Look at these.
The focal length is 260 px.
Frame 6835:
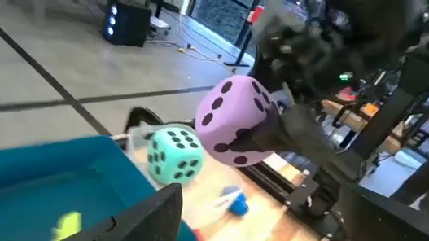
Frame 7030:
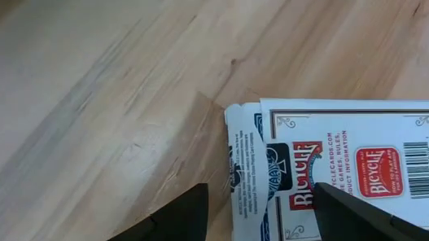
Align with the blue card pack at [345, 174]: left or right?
right
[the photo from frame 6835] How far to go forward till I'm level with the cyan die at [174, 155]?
32.6 cm
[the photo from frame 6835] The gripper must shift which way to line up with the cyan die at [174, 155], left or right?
left
